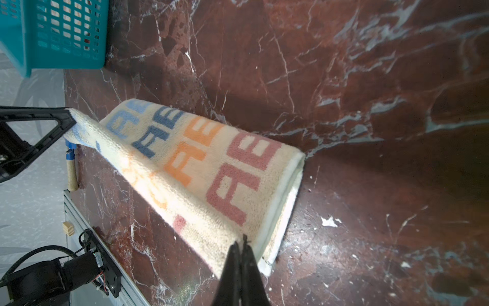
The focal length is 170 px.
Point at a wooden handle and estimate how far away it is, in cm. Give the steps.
Pixel: (70, 163)
Opposite edges: (71, 159), (73, 191)
Size in the image = sqrt((73 - 71)**2 + (191 - 159)**2) = 32 px
True size ~ 8.6 cm
Depth = focal length * true size / size in the image = 170 * 8.6 / 32 = 45.7 cm
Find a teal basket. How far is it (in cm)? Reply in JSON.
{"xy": [53, 34], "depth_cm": 25.5}
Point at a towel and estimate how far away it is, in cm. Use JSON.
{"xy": [218, 177], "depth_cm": 15.4}
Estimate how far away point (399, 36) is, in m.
0.111
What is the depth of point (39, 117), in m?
0.185
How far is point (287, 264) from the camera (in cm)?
17.0
